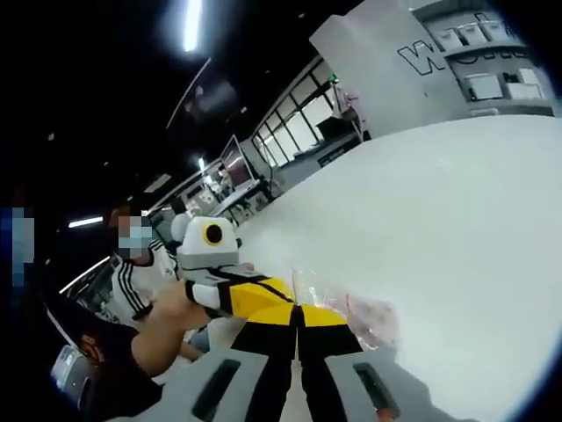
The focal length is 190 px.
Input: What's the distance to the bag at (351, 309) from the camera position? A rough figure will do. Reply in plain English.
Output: The bag at (351, 309) appears at a camera distance of 18 cm.
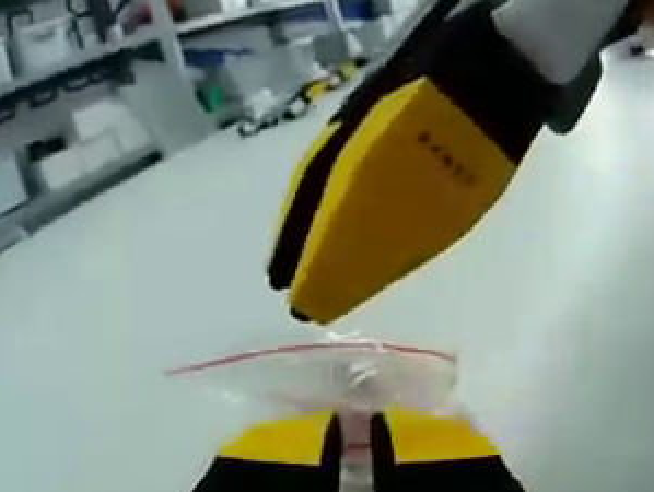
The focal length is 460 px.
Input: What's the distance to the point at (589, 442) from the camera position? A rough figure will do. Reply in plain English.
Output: The point at (589, 442) appears at a camera distance of 15 cm.
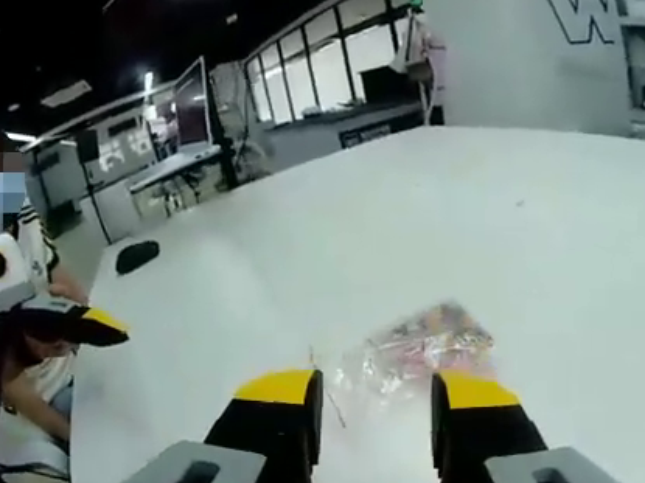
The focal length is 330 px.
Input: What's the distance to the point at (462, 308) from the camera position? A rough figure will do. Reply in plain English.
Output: The point at (462, 308) appears at a camera distance of 26 cm.
